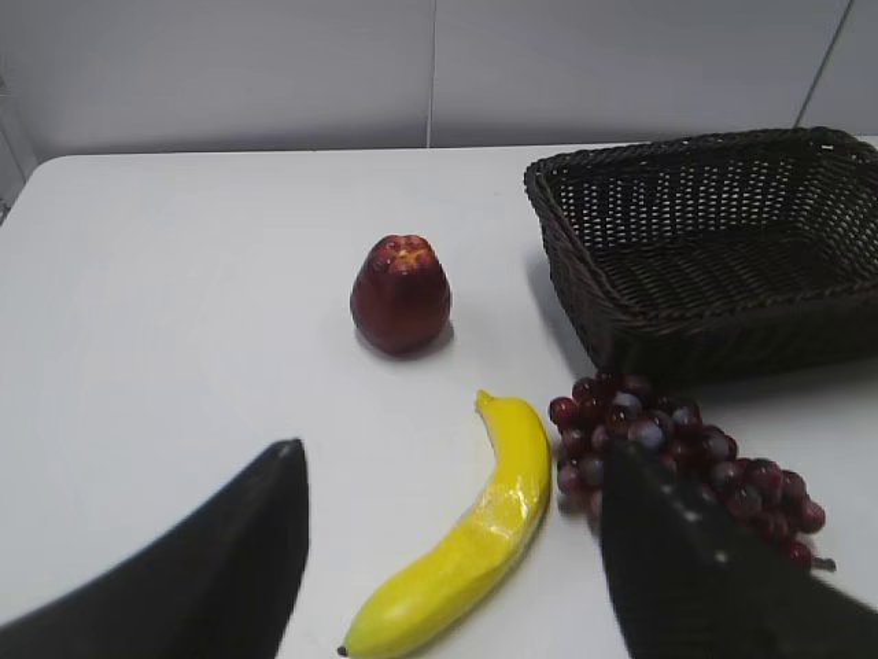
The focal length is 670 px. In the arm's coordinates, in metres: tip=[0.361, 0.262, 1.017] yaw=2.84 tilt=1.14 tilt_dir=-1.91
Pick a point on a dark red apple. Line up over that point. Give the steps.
Dark red apple: pixel (401, 291)
Going straight down, the gripper lands: below the picture
Error right in the picture ≈ -0.015 m
Error up in the picture ≈ 0.269 m
Picture right, in the arm's axes = (cos(yaw), sin(yaw)) = (cos(2.84), sin(2.84)) = (-0.955, 0.297)
Picture up, in the arm's axes = (-sin(yaw), cos(yaw)) = (-0.297, -0.955)
Move = error right × picture right + error up × picture up = -0.015 × (-0.955, 0.297) + 0.269 × (-0.297, -0.955) = (-0.066, -0.261) m
Target = tip + move = (0.361, 0.262) + (-0.066, -0.261) = (0.295, 0.001) m
Distance to move = √((-0.066)² + (-0.261)²) = 0.269 m
Lined up already (within 0.02 m)? 0.269 ≥ 0.02, so no
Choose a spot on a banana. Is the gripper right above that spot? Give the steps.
Banana: pixel (467, 542)
Going straight down, the gripper lands: below the picture
Error right in the picture ≈ 0.031 m
Error up in the picture ≈ 0.105 m
Picture right, in the arm's axes = (cos(yaw), sin(yaw)) = (cos(2.84), sin(2.84)) = (-0.955, 0.297)
Picture up, in the arm's axes = (-sin(yaw), cos(yaw)) = (-0.297, -0.955)
Move = error right × picture right + error up × picture up = 0.031 × (-0.955, 0.297) + 0.105 × (-0.297, -0.955) = (-0.061, -0.091) m
Target = tip + move = (0.361, 0.262) + (-0.061, -0.091) = (0.300, 0.171) m
Distance to move = √((-0.061)² + (-0.091)²) = 0.110 m
Lined up (within 0.02 m)? 0.110 ≥ 0.02, so no
